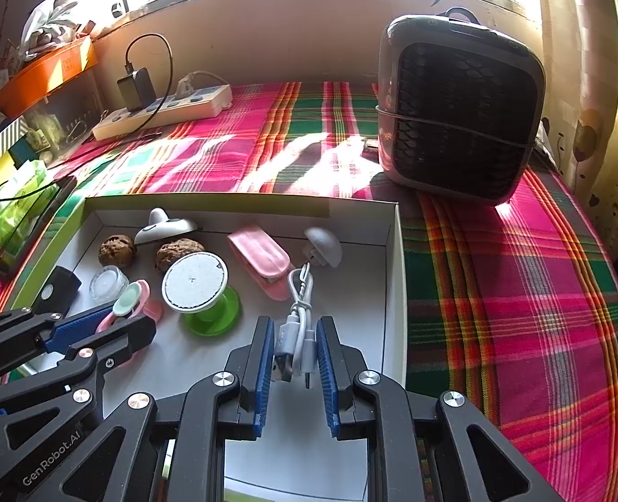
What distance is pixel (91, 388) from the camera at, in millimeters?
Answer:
Looks like 73 millimeters.
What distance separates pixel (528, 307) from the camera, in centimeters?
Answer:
About 13.5 centimeters from the camera.
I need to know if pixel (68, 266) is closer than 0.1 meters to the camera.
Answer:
No
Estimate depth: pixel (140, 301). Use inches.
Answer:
About 5.1 inches from the camera.
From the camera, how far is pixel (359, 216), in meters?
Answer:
The depth is 0.154 meters.
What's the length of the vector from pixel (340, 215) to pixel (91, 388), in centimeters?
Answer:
My estimate is 15.0 centimeters.
